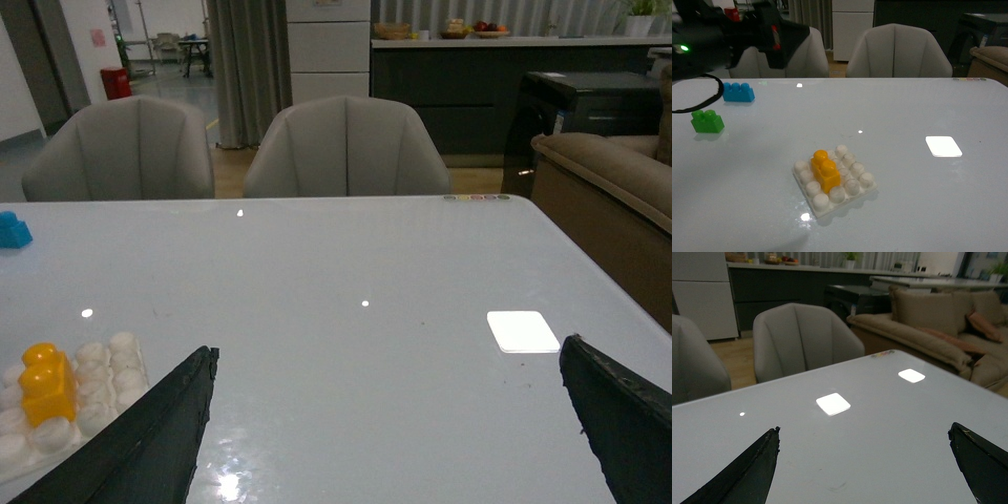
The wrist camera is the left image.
Q: Is the yellow block at pixel (45,381) higher or lower than the gripper's aim point in the wrist camera, and by what distance, in centimeters? Leave out the unit. Use signs: + is down.
A: 20.3
Q: If the end effector travels 9.9 cm straight along where it's pointed, does it stop short of the yellow block at pixel (45,381)? Write 1 for yes and 0 for no.
A: 1
